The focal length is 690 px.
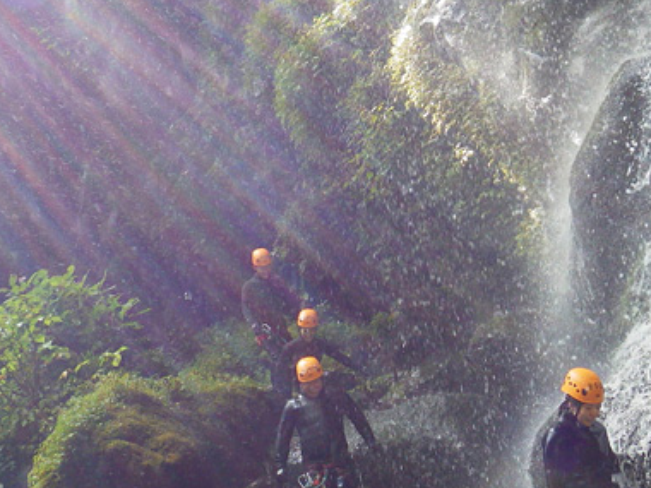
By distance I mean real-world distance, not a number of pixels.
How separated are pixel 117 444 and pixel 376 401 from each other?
180 inches

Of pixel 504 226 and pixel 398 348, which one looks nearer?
pixel 504 226

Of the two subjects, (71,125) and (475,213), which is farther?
(71,125)

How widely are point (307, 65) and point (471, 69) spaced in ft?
14.0

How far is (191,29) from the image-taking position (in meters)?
19.7

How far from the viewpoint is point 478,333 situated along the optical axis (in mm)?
10882

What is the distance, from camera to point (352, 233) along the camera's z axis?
1420 centimetres

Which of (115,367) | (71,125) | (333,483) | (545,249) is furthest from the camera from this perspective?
(71,125)

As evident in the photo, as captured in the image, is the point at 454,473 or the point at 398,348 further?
the point at 398,348

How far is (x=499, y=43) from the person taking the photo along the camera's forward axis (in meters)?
11.5

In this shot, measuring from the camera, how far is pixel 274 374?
11.2 meters

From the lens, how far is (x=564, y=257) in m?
9.91

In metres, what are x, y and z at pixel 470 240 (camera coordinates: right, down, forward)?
(2.45, -0.05, 11.51)

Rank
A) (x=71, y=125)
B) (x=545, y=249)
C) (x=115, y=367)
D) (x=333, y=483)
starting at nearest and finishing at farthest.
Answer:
1. (x=333, y=483)
2. (x=545, y=249)
3. (x=115, y=367)
4. (x=71, y=125)

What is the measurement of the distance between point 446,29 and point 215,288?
9.06 meters

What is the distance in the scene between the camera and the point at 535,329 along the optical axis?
10.2m

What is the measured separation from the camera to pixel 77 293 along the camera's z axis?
511 inches

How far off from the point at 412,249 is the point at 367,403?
2945 mm

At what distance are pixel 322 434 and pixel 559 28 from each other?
7.19m

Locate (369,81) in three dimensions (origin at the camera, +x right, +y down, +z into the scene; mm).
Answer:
(871, -3125, 13566)

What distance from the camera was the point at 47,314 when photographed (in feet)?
40.2

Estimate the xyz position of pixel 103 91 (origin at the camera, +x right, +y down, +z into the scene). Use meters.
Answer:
(-6.37, -4.38, 21.08)

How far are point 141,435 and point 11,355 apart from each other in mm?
3153
